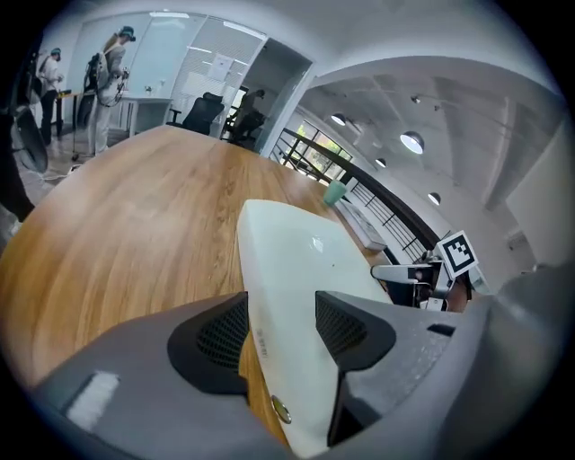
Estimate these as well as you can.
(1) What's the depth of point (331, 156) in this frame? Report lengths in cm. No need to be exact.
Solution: 116 centimetres
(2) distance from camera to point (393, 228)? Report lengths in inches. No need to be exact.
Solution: 196 inches
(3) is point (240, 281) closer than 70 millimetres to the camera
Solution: no
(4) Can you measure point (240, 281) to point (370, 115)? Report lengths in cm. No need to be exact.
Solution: 593 centimetres
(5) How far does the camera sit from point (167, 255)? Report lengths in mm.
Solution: 135 millimetres
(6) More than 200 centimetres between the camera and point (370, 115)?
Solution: yes
